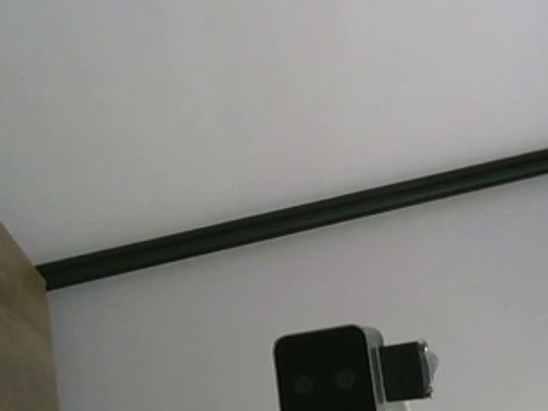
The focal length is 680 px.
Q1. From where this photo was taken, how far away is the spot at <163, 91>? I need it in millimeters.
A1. About 708mm.

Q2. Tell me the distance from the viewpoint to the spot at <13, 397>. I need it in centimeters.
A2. About 65.9cm.

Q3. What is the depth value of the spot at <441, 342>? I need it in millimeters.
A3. About 891mm.

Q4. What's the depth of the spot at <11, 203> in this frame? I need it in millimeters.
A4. About 786mm.

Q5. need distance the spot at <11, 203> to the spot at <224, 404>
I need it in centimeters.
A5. About 35.4cm.

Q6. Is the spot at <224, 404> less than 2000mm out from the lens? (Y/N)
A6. Y.

